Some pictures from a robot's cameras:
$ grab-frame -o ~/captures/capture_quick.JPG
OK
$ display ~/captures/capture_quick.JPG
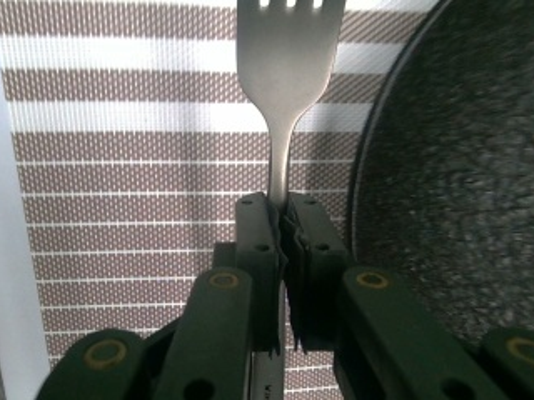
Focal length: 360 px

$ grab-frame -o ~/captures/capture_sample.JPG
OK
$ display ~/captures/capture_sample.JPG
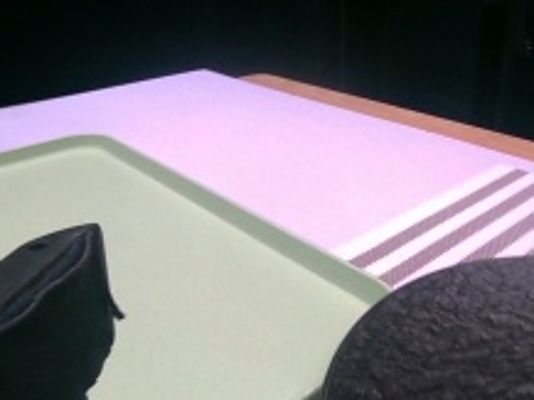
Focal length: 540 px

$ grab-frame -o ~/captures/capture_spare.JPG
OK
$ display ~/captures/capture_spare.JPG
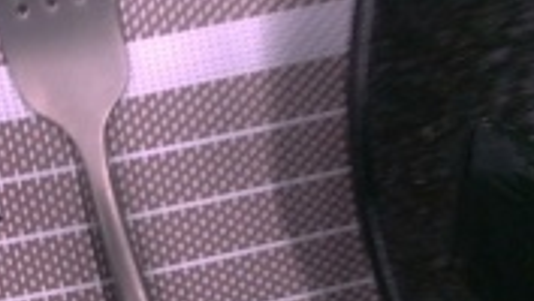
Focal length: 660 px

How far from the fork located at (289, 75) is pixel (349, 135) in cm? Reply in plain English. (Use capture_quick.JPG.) The direct distance between pixel (349, 135) and the fork located at (289, 75) works out to 6.6cm.
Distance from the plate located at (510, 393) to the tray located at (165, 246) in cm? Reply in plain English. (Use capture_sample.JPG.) The plate located at (510, 393) lies at a distance from the tray located at (165, 246) of about 20.9cm.
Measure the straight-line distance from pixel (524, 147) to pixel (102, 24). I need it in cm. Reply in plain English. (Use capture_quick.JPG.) Between pixel (524, 147) and pixel (102, 24), the distance is 17.3cm.
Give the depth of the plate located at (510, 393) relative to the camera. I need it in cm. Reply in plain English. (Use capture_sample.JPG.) Seen from the camera, the plate located at (510, 393) lies at a depth of 19.5cm.
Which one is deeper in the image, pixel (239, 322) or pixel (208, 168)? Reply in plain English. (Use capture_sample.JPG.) Between pixel (239, 322) and pixel (208, 168), the one that lies farther from the camera is pixel (208, 168).
